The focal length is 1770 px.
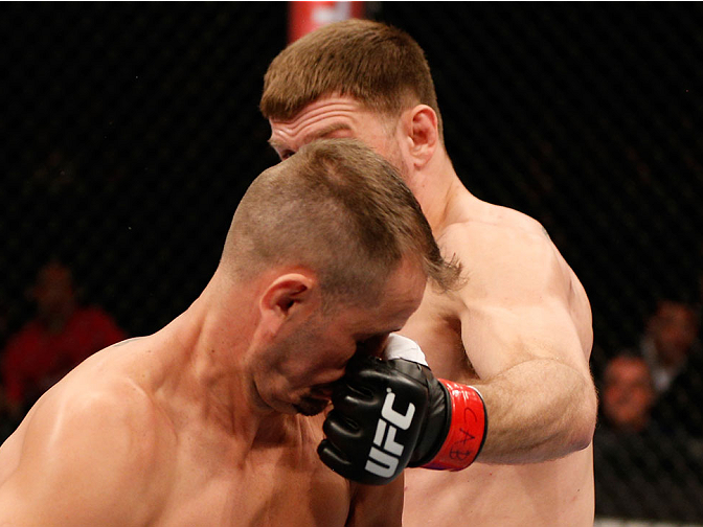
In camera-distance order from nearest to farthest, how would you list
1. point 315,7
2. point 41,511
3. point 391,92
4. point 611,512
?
point 41,511 < point 391,92 < point 315,7 < point 611,512

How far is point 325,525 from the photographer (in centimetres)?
211

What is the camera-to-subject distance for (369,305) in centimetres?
189

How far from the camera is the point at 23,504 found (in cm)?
168

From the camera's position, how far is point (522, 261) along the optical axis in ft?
8.16

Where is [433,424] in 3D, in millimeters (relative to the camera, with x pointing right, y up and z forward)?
(89, -174, 1916)

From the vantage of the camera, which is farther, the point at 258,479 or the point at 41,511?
the point at 258,479

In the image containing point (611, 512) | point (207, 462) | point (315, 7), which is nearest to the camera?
point (207, 462)

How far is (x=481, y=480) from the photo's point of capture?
2.72 m

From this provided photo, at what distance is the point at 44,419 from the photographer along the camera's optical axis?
1.78 metres

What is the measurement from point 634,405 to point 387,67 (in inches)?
137

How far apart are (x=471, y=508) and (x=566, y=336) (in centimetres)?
47

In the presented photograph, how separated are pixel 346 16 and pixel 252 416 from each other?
203 centimetres

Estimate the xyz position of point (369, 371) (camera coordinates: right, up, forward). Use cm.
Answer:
(2, -11, 185)

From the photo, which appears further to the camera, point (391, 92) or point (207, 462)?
point (391, 92)

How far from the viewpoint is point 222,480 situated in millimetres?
2004

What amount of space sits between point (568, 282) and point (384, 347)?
725mm

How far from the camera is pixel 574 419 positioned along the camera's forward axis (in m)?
2.18

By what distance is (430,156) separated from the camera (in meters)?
2.94

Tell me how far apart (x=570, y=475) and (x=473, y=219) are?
424 millimetres

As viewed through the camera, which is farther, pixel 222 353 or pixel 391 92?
pixel 391 92

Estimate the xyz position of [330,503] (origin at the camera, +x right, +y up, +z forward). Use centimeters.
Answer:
(-3, -29, 213)

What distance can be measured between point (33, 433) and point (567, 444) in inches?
28.3
